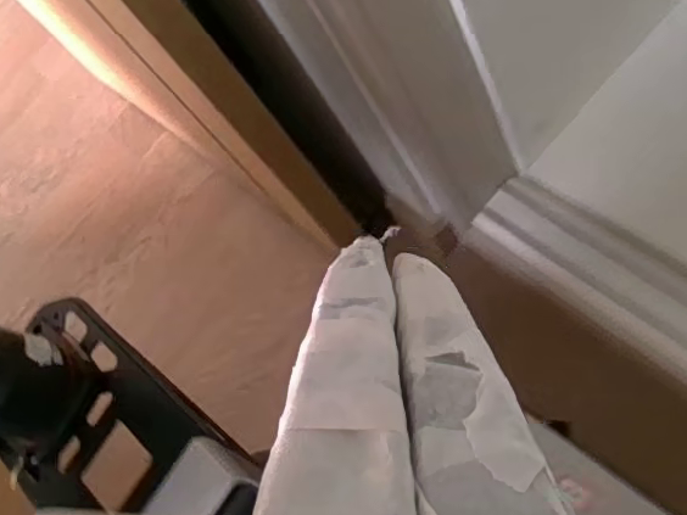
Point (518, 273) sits 42.4 in from the camera.
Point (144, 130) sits 62.3 in from the camera.
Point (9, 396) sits 23.5 in from the camera.
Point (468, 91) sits 36.3 in from the camera.
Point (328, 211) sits 42.8 in from the camera.
